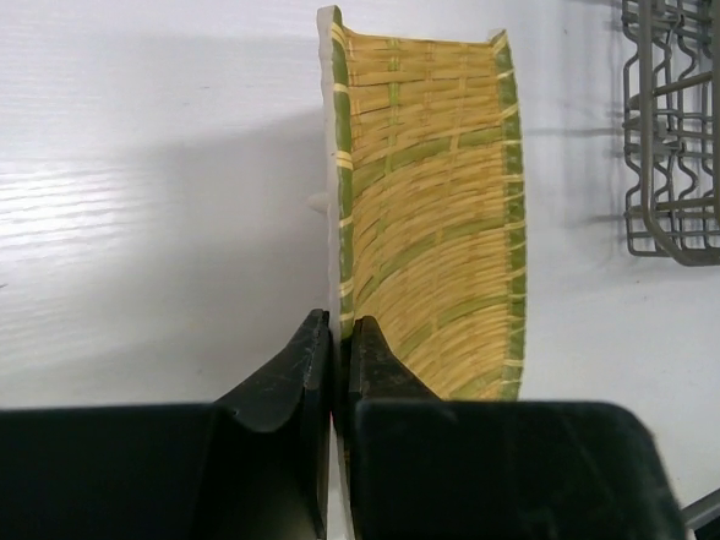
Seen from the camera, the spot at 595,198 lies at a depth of 31 cm.
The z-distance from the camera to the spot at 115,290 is 19 cm.
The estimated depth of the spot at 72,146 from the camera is 19 cm.
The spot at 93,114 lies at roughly 19 cm from the camera.
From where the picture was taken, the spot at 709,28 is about 35 cm away.
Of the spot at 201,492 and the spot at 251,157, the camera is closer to the spot at 201,492.
